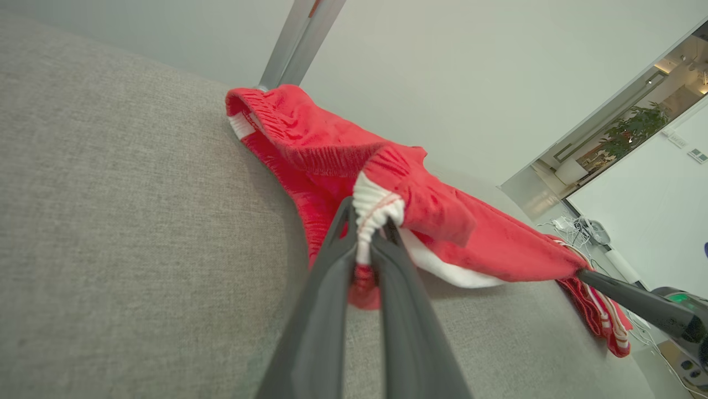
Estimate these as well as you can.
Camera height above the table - 129 millimeters
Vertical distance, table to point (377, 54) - 44 millimeters
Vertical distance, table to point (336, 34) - 33 millimeters
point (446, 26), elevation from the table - 165 millimeters
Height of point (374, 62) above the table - 27 millimeters
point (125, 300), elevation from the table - 0 millimeters
